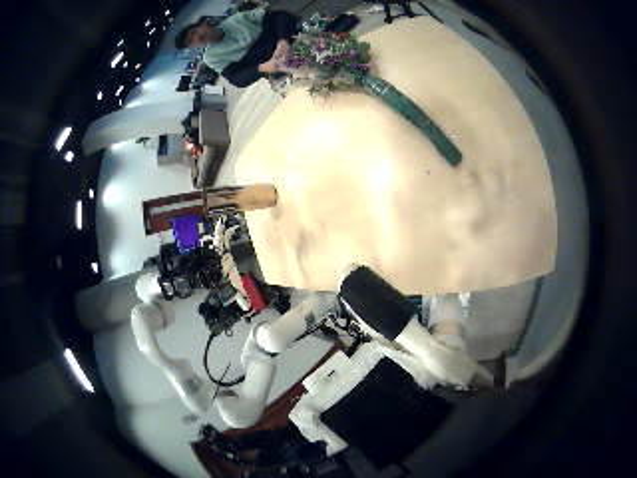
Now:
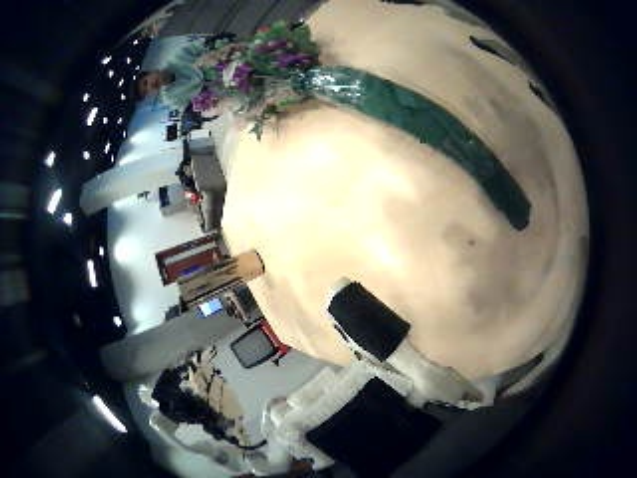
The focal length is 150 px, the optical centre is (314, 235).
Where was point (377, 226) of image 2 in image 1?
[379, 161]
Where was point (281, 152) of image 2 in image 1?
[325, 111]
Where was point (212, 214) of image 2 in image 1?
[207, 168]
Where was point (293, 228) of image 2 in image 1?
[320, 162]
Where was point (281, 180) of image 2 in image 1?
[319, 129]
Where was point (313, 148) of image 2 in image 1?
[350, 114]
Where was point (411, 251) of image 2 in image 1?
[396, 176]
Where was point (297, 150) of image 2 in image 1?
[338, 112]
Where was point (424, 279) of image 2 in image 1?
[402, 194]
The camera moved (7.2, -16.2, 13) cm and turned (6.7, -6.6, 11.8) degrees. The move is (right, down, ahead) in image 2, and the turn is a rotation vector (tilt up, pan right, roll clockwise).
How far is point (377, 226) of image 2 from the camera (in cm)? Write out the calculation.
Match in image 1: (379, 161)
Lens distortion: too large to triangulate
Depth by eye: about 19.5 cm
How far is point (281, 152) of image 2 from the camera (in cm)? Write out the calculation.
Match in image 1: (325, 111)
Lens distortion: too large to triangulate
Depth by eye: about 27.9 cm
